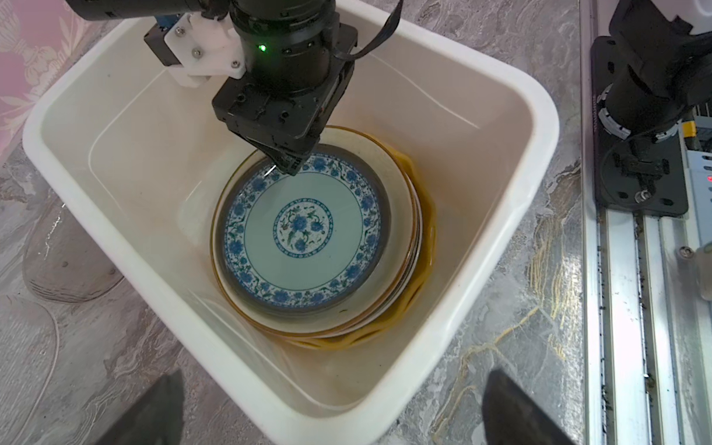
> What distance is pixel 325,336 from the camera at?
That's 0.302 m.
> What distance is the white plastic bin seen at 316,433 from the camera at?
That's 0.182 m.
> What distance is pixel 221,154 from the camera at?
That's 0.458 m.
